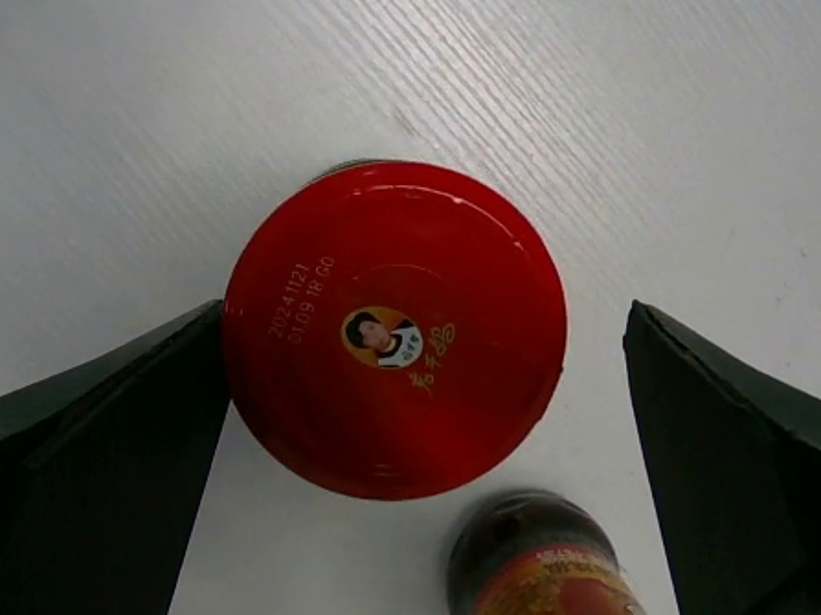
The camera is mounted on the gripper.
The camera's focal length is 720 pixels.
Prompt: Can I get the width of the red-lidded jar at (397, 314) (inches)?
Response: ~2.4 inches

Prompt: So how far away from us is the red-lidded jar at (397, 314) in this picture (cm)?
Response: ~12.8 centimeters

